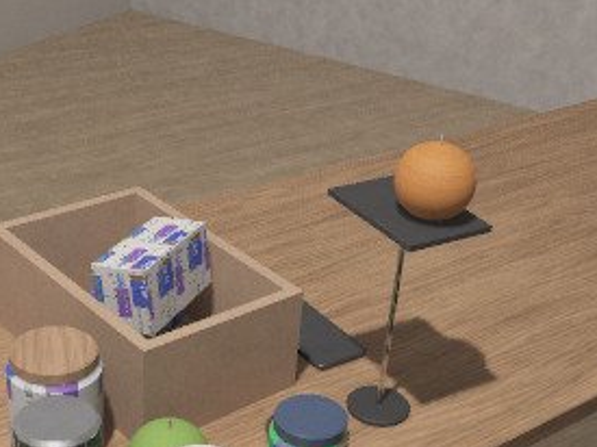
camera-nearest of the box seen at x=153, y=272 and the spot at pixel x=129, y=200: the box seen at x=153, y=272
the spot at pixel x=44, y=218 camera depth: 47.5 inches
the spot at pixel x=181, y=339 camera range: 39.8 inches
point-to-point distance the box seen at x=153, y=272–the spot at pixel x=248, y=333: 4.5 inches
